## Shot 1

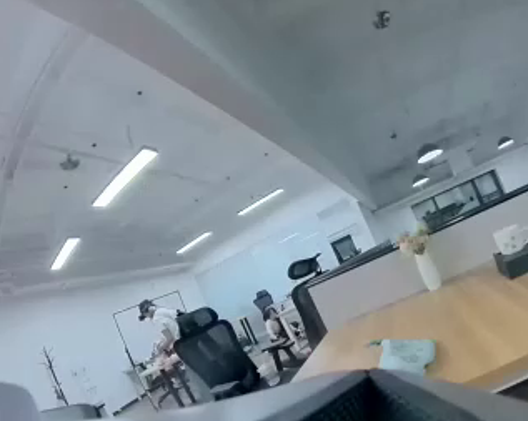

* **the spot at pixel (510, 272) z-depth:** 0.5 metres
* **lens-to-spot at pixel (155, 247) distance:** 6.4 metres
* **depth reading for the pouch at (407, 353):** 0.5 metres
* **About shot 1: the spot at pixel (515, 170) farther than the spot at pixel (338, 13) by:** 1.6 metres
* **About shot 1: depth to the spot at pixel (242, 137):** 4.6 metres
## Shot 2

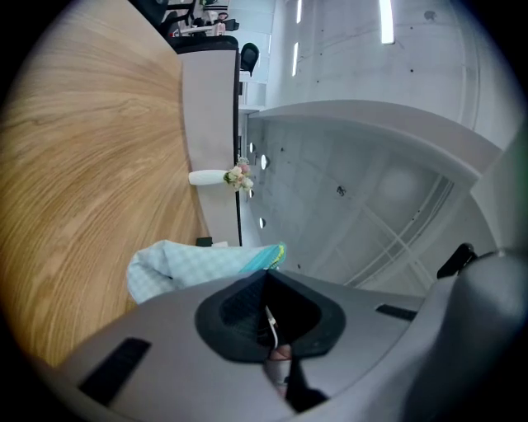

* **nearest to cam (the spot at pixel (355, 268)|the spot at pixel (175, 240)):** the spot at pixel (175, 240)
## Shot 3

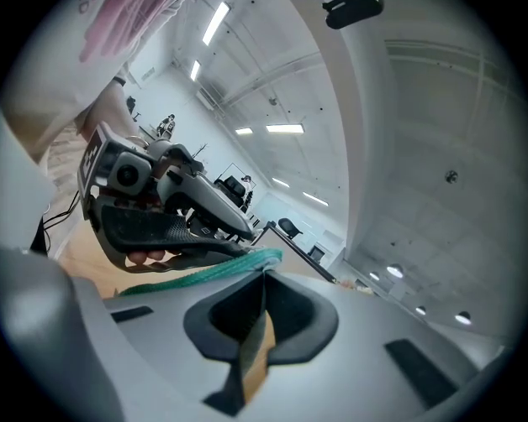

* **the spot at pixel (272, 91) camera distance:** 2.5 metres
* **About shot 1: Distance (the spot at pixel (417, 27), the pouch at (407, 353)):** 3.7 metres
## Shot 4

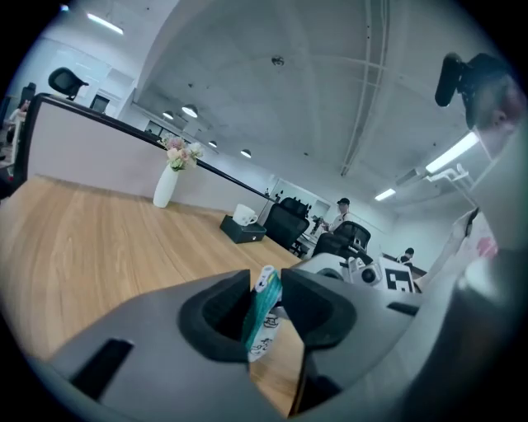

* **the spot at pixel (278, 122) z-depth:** 3.5 metres
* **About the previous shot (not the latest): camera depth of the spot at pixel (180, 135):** 3.9 metres
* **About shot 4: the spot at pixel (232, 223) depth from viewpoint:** 0.6 metres
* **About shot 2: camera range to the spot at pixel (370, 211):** 2.0 metres
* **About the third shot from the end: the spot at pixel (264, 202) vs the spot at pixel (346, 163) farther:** the spot at pixel (264, 202)
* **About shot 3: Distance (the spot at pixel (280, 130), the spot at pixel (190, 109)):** 3.9 metres
